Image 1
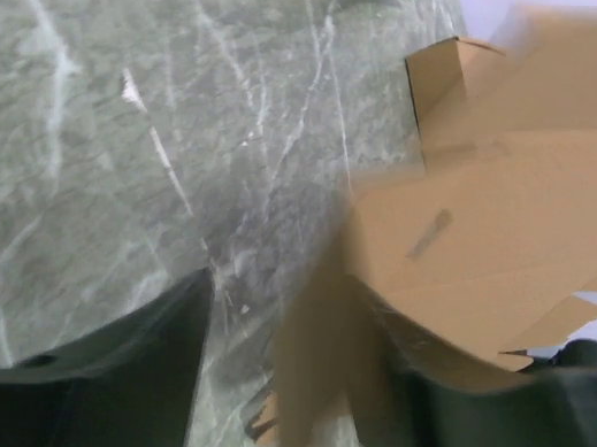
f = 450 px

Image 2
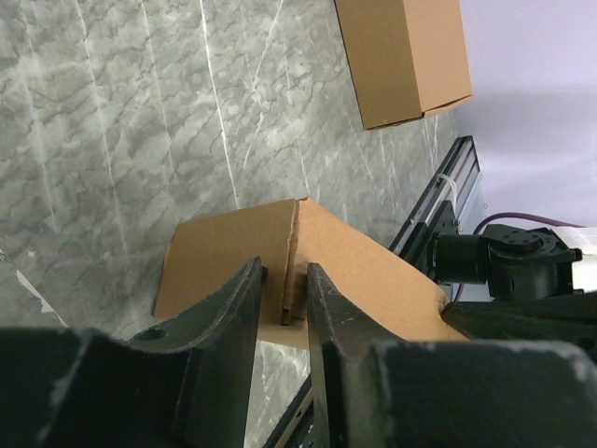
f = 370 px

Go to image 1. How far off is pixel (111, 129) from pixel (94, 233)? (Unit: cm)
It's about 6.1 centimeters.
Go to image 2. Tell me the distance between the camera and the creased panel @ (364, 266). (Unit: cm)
It's roughly 18.7 centimeters from the lens.
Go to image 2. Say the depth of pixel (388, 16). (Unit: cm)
Estimated at 31.7 centimeters.
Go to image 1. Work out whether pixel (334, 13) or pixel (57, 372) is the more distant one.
Pixel (334, 13), it's more distant.
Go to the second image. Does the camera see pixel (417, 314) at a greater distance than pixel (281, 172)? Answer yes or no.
no
